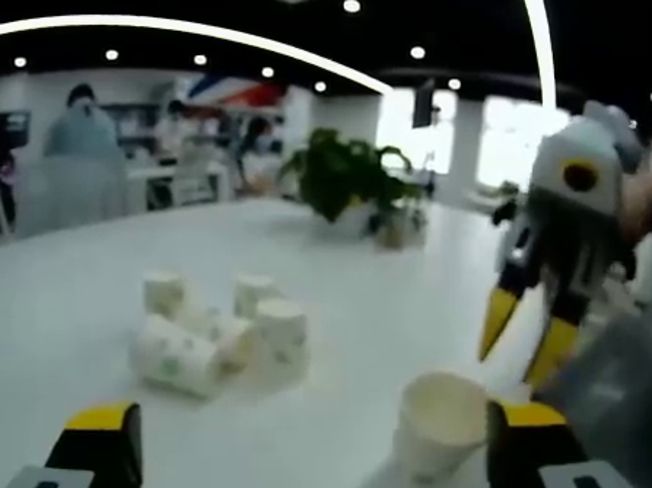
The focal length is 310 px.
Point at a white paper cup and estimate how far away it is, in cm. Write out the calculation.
Location: (253, 290)
Edge pixels: (235, 297), (276, 297)
Size in pixels = 276 - 235 = 41 px
Physical size ~ 4.8 cm
Depth = focal length * physical size / size in pixels = 310 * 4.8 / 41 = 36.3 cm
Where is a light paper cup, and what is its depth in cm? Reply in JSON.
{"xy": [279, 322], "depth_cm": 29.1}
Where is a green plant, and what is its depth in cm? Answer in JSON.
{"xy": [340, 174], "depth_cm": 72.9}
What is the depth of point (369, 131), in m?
5.403
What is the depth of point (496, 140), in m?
4.131
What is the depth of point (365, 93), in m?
5.254
